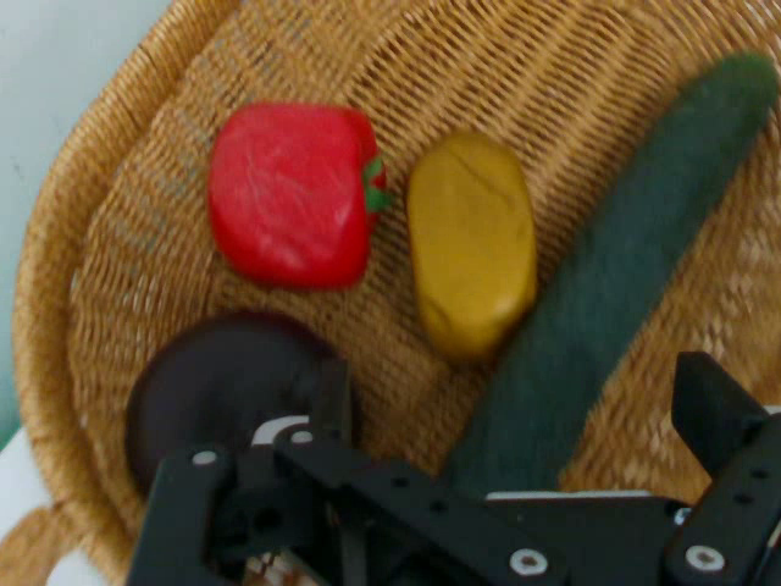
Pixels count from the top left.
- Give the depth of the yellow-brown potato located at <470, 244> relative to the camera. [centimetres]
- The yellow-brown potato located at <470, 244> sits about 27.4 cm away.
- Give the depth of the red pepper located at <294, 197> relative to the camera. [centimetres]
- The red pepper located at <294, 197> sits about 26.9 cm away.
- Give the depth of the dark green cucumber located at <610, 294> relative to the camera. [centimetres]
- The dark green cucumber located at <610, 294> sits about 27.6 cm away.
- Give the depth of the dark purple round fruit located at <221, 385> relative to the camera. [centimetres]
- The dark purple round fruit located at <221, 385> sits about 25.0 cm away.
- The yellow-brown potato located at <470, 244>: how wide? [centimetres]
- I'd put it at 4.7 cm.
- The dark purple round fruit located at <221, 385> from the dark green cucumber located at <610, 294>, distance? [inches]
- Just about 5.7 in.
